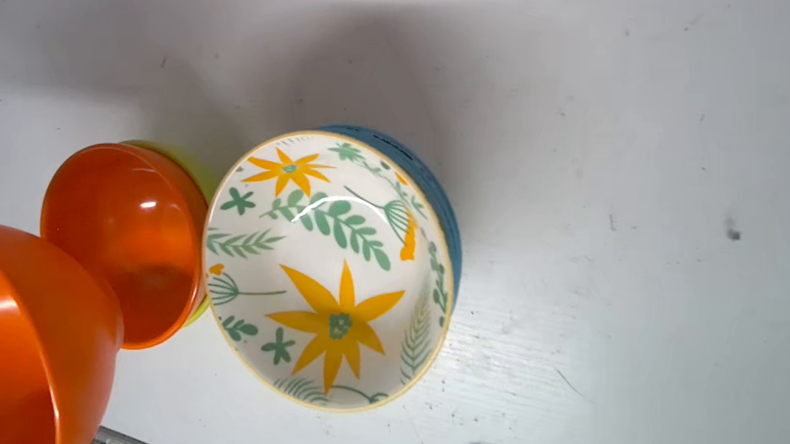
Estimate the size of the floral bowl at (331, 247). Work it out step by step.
Physical size ~ 12.1 cm
Opposite edges: (315, 130), (352, 410)
Size in the image = sqrt((352 - 315)**2 + (410 - 130)**2) = 282 px
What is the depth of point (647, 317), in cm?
26.5
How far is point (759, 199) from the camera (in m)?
0.241
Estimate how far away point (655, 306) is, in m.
0.263
